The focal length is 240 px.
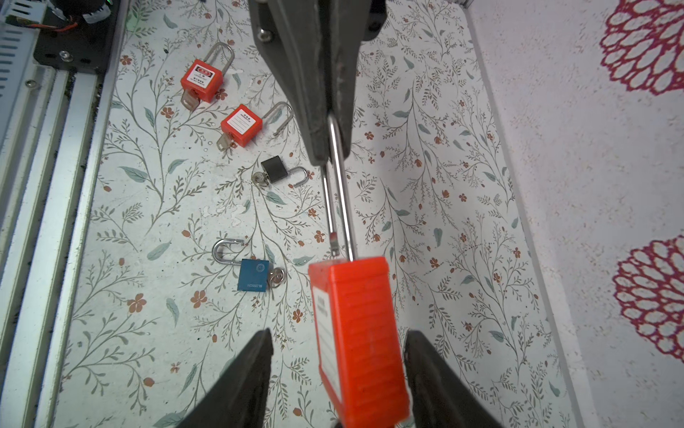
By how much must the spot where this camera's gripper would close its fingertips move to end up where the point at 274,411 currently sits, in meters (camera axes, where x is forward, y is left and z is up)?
(0.192, 0.077, -0.179)

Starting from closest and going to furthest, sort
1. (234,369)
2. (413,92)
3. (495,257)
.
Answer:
(234,369) < (495,257) < (413,92)

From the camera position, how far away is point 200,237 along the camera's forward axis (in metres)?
0.312

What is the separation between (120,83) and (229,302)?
12.57 inches

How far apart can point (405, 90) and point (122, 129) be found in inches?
18.77

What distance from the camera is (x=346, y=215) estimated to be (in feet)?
0.268

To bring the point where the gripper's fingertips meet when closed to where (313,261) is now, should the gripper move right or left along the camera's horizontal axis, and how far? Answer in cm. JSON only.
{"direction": "left", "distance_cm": 3.7}

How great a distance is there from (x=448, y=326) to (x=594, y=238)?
314mm

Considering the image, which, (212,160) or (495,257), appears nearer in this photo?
(212,160)

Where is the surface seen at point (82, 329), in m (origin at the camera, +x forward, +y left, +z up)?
(0.256, 0.275, -0.123)

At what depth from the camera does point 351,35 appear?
0.278 feet

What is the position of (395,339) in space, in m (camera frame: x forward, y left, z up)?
(0.074, -0.017, -0.038)

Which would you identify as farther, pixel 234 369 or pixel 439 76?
pixel 439 76

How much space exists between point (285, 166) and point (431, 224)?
0.268 meters

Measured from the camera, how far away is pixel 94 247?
277 millimetres

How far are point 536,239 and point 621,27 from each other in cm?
36.1

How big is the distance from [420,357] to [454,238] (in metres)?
0.395

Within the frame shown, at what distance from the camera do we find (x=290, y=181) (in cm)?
36.7

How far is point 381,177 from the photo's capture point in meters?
0.419

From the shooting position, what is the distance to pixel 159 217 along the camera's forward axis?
0.304m

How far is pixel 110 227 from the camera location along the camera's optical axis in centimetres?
28.6

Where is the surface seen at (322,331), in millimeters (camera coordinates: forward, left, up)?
(84, 6, -41)

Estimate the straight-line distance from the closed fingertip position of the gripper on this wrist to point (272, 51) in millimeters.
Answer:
125

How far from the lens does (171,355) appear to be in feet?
0.892

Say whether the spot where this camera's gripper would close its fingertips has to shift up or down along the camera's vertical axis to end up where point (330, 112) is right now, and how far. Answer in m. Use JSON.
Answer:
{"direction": "up", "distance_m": 0.084}

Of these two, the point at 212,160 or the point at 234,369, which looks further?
the point at 212,160

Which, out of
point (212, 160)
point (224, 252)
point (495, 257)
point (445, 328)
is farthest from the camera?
point (495, 257)
